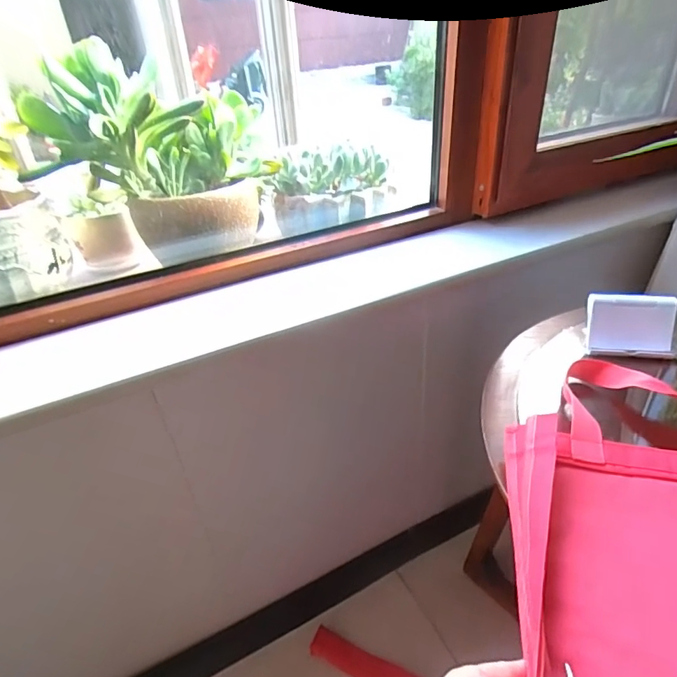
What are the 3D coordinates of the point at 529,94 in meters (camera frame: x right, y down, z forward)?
(0.285, -0.365, 0.717)

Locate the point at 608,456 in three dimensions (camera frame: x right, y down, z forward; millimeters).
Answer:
(260, 113, 460)

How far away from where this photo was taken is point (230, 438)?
755mm

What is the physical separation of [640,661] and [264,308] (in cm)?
58.4

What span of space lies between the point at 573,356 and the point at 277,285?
1.404 feet

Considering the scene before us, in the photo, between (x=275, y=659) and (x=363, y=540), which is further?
(x=363, y=540)

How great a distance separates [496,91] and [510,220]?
216 millimetres

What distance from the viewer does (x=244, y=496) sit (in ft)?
2.75

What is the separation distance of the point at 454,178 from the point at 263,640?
88.9 cm

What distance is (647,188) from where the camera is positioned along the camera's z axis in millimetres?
847

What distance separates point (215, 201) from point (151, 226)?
9.3 cm

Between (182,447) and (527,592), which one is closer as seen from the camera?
(527,592)

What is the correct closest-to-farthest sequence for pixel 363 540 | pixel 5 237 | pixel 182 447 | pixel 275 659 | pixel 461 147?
1. pixel 5 237
2. pixel 182 447
3. pixel 461 147
4. pixel 275 659
5. pixel 363 540

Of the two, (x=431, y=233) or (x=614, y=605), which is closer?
(x=614, y=605)

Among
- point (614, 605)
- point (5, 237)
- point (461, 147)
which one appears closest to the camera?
point (614, 605)

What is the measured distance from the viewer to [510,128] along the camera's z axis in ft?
2.41

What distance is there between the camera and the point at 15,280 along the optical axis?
1.958 ft

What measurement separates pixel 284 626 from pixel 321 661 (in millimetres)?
89

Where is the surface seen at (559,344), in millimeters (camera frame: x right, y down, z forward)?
(298, 8, 646)

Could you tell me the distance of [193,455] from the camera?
72.0 centimetres

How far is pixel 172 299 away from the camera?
0.69 m

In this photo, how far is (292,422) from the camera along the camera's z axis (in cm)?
81.4

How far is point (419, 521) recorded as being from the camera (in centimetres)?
99.3
